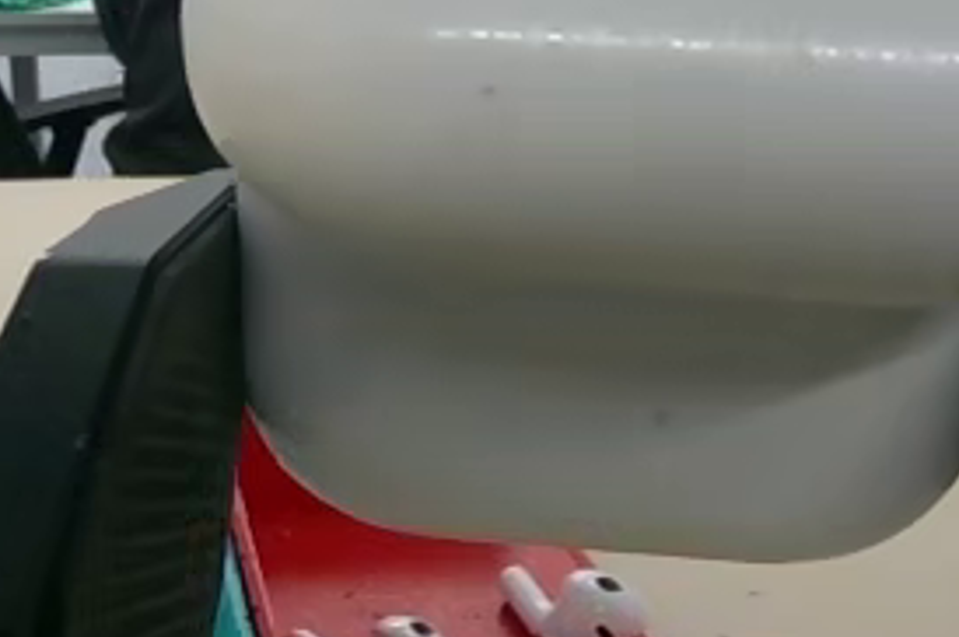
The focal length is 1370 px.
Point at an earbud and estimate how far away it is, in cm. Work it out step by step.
Location: (596, 614)
Edge pixels: (512, 610), (645, 610)
Apparent span = 645 − 512 = 133 px
True span ≈ 2.8 cm
Distance = focal length × true span / apparent span = 1370 × 2.8 / 133 = 28.8 cm
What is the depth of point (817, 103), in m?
0.071
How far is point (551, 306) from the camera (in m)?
0.084
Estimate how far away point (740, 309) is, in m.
0.083
